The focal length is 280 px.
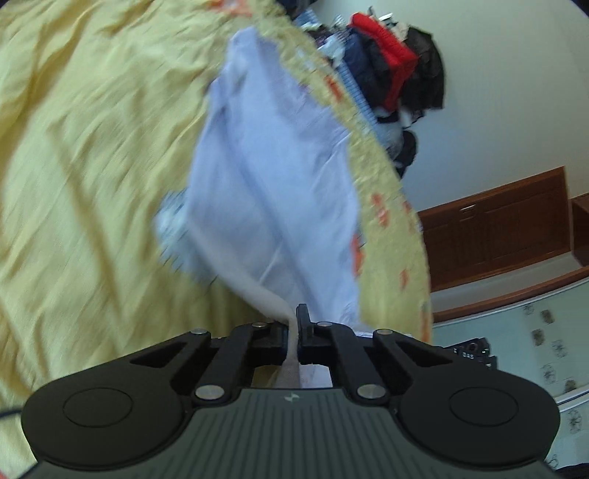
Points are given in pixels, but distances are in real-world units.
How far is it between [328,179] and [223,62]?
230mm

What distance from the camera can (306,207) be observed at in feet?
1.086

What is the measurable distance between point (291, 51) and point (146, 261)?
46.9 cm

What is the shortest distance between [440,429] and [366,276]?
417 millimetres

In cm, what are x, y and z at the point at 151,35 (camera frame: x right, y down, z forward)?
(-13.3, -20.0, 18.1)

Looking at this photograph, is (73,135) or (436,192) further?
(436,192)

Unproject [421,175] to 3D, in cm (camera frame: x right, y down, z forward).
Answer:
(114.1, -61.3, 217.7)

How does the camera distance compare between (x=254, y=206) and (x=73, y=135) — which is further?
(x=254, y=206)

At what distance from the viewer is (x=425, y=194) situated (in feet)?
7.356

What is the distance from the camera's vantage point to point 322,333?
10.3 centimetres

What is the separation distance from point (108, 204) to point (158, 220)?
38 mm

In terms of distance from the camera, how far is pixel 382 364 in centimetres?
8.2

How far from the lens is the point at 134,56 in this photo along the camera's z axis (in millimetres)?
157

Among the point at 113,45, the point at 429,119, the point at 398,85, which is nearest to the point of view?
the point at 113,45

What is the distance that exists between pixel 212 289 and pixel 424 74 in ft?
6.369

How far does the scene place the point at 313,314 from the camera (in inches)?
11.29

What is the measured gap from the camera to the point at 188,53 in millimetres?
203

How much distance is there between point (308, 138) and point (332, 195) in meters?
0.093

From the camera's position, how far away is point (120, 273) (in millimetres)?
135

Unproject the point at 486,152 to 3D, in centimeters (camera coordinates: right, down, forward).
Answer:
(167.2, -79.5, 182.2)

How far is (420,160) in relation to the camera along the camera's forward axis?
211.8cm

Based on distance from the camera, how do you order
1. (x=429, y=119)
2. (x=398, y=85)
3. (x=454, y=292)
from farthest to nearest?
(x=454, y=292) → (x=429, y=119) → (x=398, y=85)
